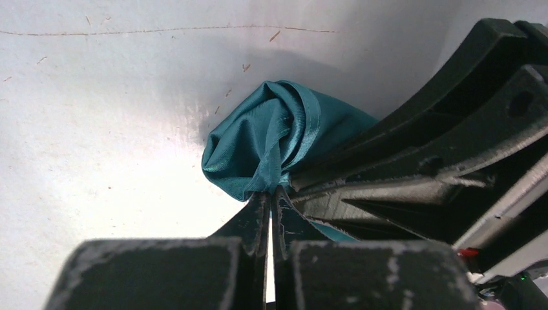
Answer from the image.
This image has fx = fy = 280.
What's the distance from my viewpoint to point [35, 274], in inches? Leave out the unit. 8
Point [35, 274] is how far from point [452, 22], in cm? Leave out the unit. 31
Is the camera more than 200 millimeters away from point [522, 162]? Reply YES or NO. NO.
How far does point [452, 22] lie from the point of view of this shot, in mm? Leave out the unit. 140
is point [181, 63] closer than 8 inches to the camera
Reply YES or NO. YES.
